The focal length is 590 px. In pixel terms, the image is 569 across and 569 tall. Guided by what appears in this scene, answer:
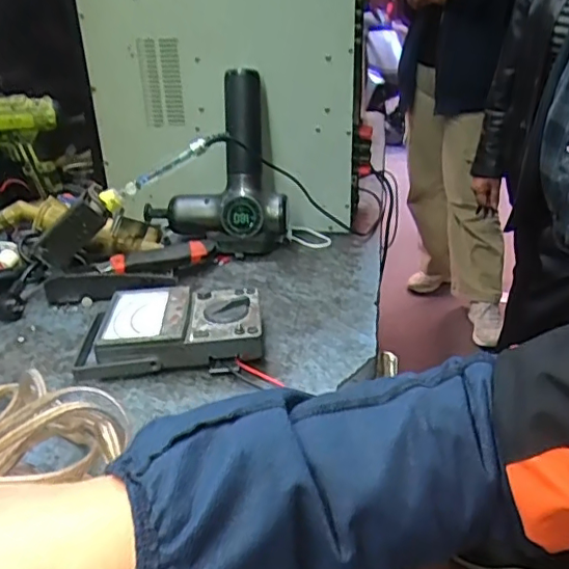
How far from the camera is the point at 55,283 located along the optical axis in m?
0.74

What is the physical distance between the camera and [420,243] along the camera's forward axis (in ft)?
8.46

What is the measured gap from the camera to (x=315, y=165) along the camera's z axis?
2.944ft

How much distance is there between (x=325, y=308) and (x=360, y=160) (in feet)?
1.05

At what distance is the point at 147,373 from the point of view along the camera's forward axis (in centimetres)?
59.2

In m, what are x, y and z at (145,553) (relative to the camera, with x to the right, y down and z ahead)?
(-0.061, 0.118, 0.259)

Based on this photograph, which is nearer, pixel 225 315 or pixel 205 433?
pixel 205 433

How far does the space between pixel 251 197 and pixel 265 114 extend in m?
0.12

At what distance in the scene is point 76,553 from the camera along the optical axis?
0.26 meters

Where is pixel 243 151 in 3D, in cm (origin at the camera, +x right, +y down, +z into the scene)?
(-5.4, -17.7, 78.4)

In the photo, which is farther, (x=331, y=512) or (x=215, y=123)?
(x=215, y=123)

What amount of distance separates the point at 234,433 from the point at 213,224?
0.58 meters

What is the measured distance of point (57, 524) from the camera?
264 mm

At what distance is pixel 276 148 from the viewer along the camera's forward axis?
3.016 feet

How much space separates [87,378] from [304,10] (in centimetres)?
51.9

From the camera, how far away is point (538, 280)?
35.60 inches

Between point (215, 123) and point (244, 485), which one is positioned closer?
point (244, 485)

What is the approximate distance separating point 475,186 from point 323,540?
4.860 feet

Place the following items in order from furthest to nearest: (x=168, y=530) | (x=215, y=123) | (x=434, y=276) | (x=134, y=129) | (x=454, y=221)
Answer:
(x=434, y=276) → (x=454, y=221) → (x=134, y=129) → (x=215, y=123) → (x=168, y=530)

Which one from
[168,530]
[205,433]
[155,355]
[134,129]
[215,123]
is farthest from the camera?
[134,129]

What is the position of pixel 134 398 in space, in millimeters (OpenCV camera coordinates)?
(-145, 110, 571)

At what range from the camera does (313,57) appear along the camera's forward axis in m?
0.80

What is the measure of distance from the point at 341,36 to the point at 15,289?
52.2 centimetres
